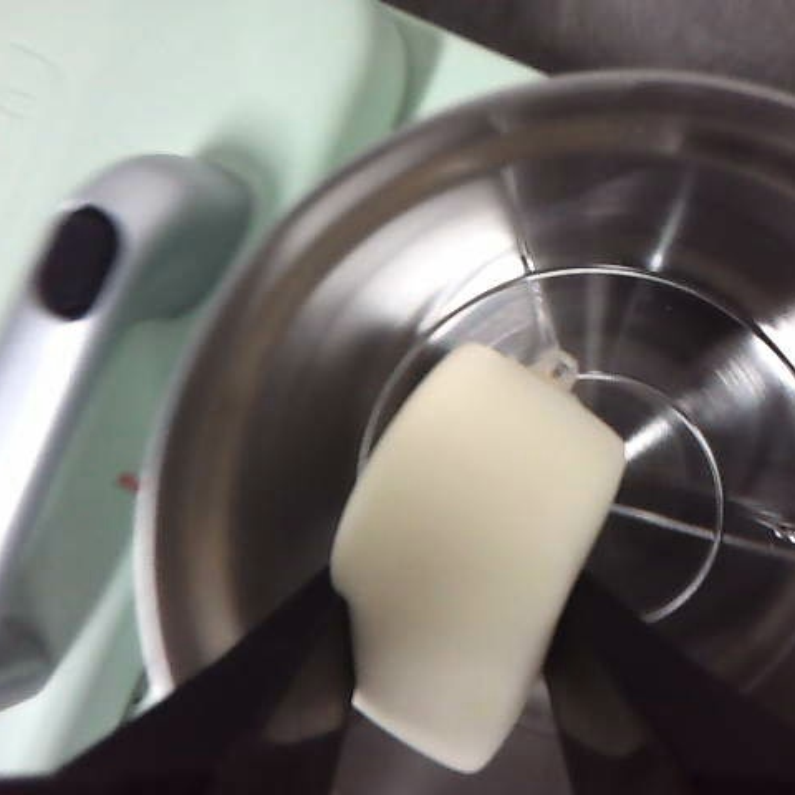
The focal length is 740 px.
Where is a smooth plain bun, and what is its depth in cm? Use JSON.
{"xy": [474, 555], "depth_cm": 9.6}
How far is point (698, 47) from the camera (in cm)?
24.3
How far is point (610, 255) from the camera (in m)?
0.165
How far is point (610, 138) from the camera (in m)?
0.131
